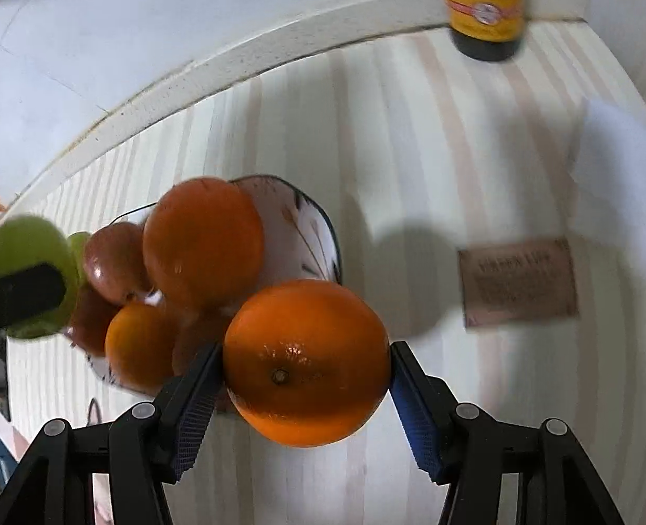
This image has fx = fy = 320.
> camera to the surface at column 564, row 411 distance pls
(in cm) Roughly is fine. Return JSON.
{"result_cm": 13}
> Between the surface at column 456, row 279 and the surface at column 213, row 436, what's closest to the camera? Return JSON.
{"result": "surface at column 456, row 279"}
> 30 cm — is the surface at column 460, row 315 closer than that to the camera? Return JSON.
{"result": true}
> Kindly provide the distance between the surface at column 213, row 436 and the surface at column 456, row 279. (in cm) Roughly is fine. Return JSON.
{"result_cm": 20}
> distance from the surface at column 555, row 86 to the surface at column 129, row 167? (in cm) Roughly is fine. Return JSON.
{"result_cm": 44}
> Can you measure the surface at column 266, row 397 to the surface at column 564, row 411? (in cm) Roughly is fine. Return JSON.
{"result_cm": 17}
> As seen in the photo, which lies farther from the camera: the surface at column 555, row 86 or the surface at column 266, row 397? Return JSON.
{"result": "surface at column 555, row 86"}
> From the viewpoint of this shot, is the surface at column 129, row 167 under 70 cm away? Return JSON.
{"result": true}
